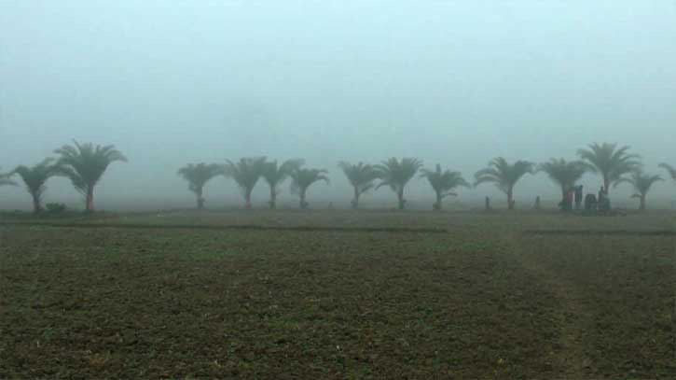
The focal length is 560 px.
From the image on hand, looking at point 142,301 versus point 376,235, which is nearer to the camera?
point 142,301

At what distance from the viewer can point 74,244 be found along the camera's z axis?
49.8 feet

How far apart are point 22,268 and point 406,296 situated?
8369 mm

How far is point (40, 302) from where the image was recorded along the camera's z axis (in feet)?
33.1

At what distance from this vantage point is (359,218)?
24.7m

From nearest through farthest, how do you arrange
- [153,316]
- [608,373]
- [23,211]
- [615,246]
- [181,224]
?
[608,373], [153,316], [615,246], [181,224], [23,211]

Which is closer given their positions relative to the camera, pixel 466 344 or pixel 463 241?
pixel 466 344

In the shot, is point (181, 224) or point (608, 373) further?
point (181, 224)

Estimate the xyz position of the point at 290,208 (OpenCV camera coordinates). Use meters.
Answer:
(-2.90, 1.14, 33.88)

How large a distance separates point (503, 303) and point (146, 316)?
655 centimetres

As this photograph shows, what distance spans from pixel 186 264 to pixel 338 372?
20.0 feet

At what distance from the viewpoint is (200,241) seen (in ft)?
53.3

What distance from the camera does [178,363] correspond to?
8.12m

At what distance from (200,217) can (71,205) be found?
39.5 ft

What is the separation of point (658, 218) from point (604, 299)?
15419mm

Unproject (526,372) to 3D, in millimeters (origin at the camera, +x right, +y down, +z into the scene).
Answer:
(2756, 2661, 8125)

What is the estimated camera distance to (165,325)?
9312mm

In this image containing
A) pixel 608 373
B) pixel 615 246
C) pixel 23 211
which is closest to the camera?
pixel 608 373

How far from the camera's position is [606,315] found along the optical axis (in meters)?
10.1

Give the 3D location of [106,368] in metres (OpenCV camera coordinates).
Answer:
(-3.31, 2.55, 7.95)

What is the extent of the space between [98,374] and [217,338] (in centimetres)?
182

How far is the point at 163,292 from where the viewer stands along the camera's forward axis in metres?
10.8

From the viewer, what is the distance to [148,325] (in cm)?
930
